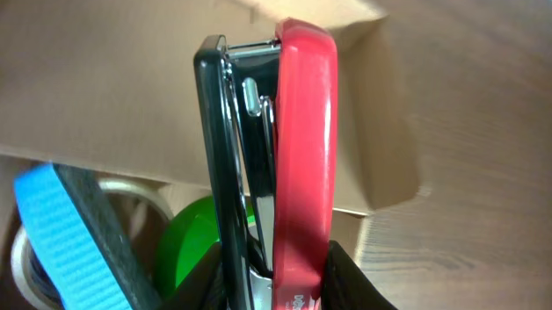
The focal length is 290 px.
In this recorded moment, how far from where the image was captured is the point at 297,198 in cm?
6.9

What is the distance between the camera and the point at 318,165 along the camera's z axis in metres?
0.067

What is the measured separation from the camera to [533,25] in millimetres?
415

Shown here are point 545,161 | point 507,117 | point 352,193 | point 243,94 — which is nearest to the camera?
point 243,94

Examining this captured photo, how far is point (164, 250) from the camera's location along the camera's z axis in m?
0.172

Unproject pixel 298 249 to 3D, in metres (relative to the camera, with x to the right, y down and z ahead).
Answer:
(0.006, 0.024, 0.072)

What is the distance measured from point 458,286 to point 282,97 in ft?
1.489

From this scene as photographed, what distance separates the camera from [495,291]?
429 millimetres

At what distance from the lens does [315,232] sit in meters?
0.071

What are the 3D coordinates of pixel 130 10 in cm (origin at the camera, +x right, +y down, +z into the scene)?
(-7.6, -7.6, 14.9)

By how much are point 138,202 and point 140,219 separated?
13 mm

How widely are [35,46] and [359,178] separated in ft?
0.561

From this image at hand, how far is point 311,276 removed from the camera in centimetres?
7.4

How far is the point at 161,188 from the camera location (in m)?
0.206

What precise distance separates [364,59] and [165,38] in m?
0.140

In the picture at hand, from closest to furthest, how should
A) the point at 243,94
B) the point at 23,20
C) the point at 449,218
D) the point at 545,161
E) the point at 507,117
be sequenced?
the point at 243,94 < the point at 23,20 < the point at 449,218 < the point at 507,117 < the point at 545,161

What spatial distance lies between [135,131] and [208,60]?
8.0 centimetres

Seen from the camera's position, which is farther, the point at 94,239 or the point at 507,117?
the point at 507,117

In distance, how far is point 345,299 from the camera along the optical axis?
0.206ft

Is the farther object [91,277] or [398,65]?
[398,65]

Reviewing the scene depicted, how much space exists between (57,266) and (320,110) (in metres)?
0.137

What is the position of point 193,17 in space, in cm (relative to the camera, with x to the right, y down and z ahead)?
(-4.8, -8.1, 16.7)

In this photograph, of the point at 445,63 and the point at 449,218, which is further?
the point at 449,218
